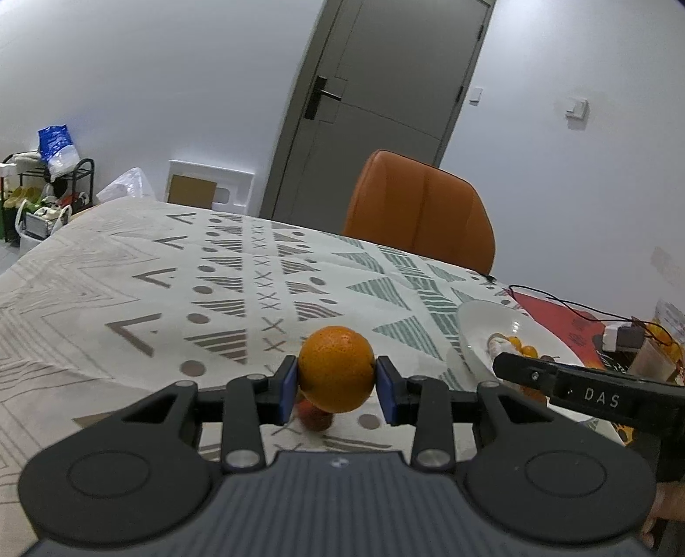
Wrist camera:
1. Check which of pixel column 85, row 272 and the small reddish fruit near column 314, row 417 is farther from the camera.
pixel column 85, row 272
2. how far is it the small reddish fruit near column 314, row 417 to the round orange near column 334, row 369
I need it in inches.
3.7 in
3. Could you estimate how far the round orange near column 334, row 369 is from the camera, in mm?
133 mm
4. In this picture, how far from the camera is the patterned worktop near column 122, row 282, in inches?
10.1 in
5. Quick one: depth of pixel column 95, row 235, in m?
0.307 m
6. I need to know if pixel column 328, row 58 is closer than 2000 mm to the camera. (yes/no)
yes
